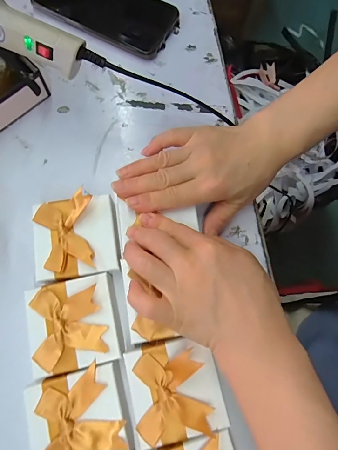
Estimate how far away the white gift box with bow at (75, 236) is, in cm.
27.8
